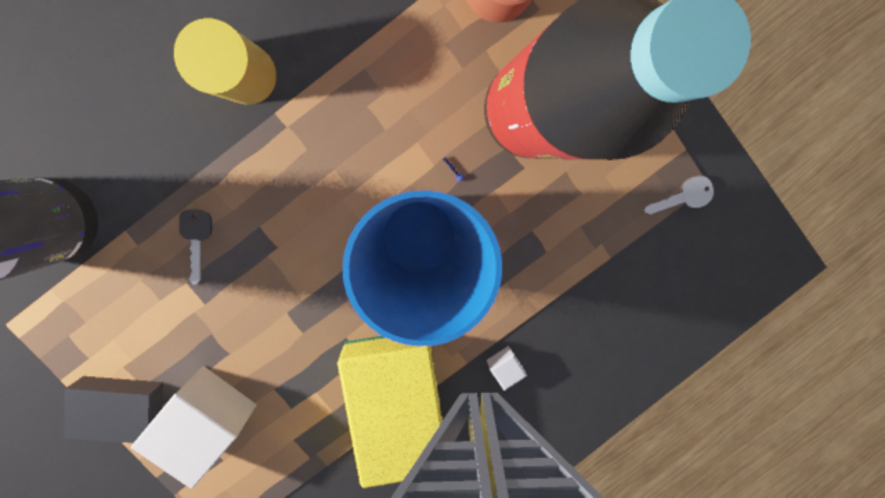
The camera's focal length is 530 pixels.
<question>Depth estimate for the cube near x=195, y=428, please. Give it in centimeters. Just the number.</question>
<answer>33.5</answer>
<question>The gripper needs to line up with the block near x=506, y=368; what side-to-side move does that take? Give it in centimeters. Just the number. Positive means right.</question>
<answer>4.7</answer>
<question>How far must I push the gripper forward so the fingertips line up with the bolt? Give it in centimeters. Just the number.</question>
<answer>26.5</answer>
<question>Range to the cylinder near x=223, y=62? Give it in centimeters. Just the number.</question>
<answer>28.6</answer>
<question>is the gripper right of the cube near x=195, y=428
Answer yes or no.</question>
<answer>yes</answer>
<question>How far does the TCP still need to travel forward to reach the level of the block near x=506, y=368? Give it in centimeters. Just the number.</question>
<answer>21.6</answer>
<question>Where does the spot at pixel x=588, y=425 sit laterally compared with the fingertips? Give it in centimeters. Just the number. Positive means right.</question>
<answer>11.4</answer>
